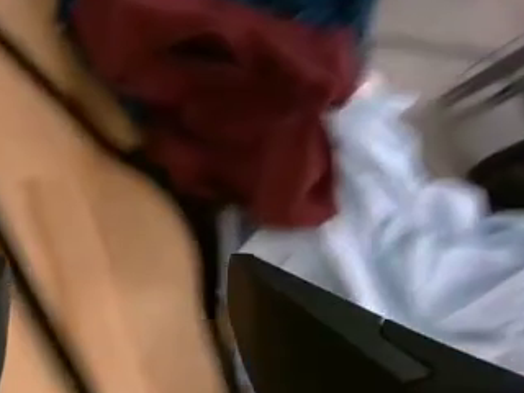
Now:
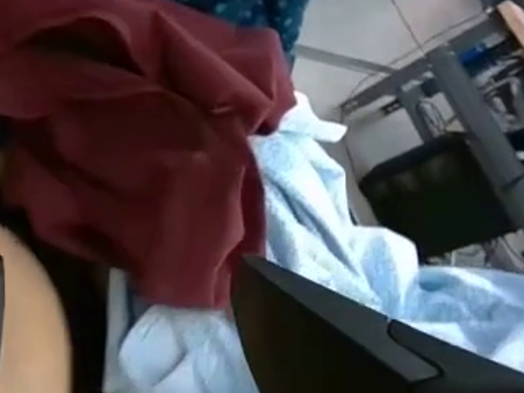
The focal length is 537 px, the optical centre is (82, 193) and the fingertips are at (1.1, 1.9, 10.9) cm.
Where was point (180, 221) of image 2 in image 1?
[274, 169]
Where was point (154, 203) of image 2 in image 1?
[254, 160]
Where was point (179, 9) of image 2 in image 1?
[268, 21]
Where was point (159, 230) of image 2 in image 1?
[258, 178]
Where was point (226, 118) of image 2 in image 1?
[305, 98]
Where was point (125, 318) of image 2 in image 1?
[238, 238]
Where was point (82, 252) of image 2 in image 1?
[206, 194]
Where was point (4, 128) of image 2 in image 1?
[145, 110]
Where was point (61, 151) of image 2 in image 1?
[187, 125]
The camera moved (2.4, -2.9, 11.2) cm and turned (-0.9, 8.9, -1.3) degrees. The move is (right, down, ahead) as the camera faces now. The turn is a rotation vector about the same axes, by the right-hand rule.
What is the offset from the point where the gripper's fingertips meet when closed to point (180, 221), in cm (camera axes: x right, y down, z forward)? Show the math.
Match in image 1: (274, 169)
Lens distortion: small
Corrected for the turn = (274, 169) rotated by (0.9, -8.9, 1.3) degrees = (185, 165)
Shift in y = 165 - 221 = -56 px
Pixels from centre = 165 - 193 = -28 px
Depth = (focal length * move down - pixels from centre * move ahead) / shift = (537 * (-2.9) - (-28) * 11.2) / (-56) = (-1557.3 - (-313.6)) / (-56) = -1243.7 / (-56) = 22.2 cm
Right of the camera = (x - centre x) * depth / focal length = (180 - 82) * 22.2 / 537 = 4.1 cm
Down from the camera = (y - centre y) * depth / focal length = (221 - 193) * 22.2 / 537 = 1.2 cm
Offset = (right, down, depth) - fingertips = (4.1, 1.2, 22.2) - (1.1, 1.9, 10.9) = (3.0, -0.7, 11.3) cm
Between the fingers? no
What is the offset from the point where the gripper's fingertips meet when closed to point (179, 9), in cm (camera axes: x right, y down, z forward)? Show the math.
Match in image 1: (268, 21)
Lens distortion: small, but there's too little parallax to triangulate reliably
Depth by eye ≈ 28.4 cm
Right of the camera = (x - centre x) * depth / focal length = (179 - 82) * 28.4 / 537 = 5.1 cm
Down from the camera = (y - centre y) * depth / focal length = (9 - 193) * 28.4 / 537 = -9.7 cm
Offset = (right, down, depth) - fingertips = (5.1, -9.7, 28.4) - (1.1, 1.9, 10.9) = (4.0, -11.6, 17.5) cm
Between the fingers? no
